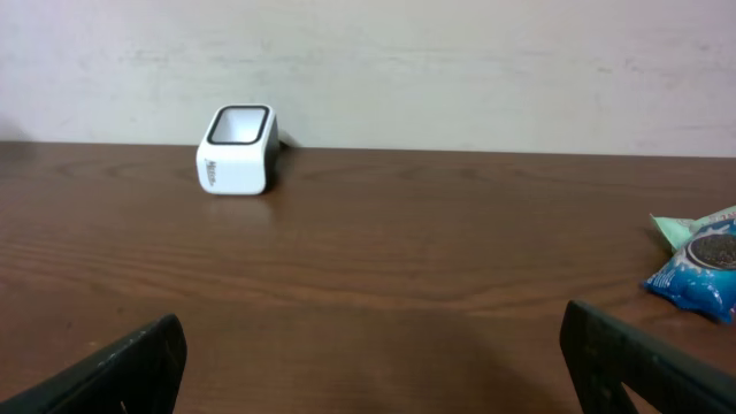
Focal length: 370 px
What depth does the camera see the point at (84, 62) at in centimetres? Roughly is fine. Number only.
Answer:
55
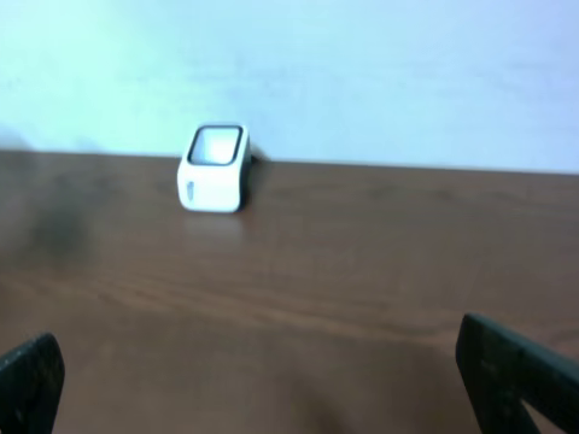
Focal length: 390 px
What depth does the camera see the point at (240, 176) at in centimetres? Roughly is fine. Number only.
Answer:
51
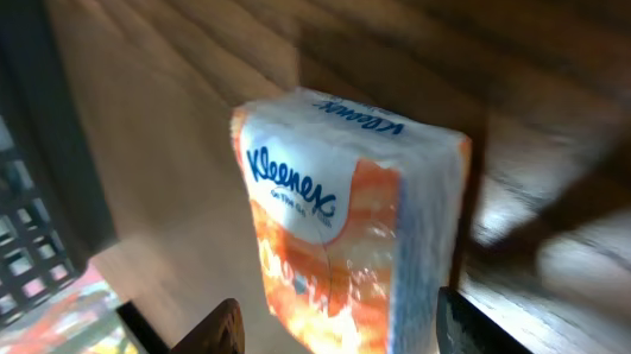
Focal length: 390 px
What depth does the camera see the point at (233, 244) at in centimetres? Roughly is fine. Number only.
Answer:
19
